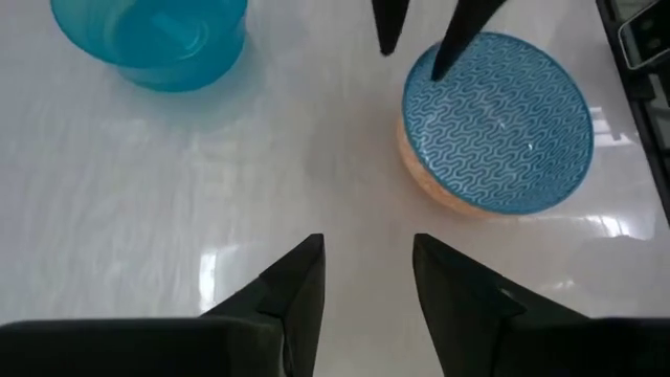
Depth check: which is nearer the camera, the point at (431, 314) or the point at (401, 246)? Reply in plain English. The point at (431, 314) is closer to the camera.
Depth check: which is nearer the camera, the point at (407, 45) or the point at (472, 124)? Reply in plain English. The point at (472, 124) is closer to the camera.
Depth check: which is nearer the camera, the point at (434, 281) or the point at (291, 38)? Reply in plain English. The point at (434, 281) is closer to the camera.
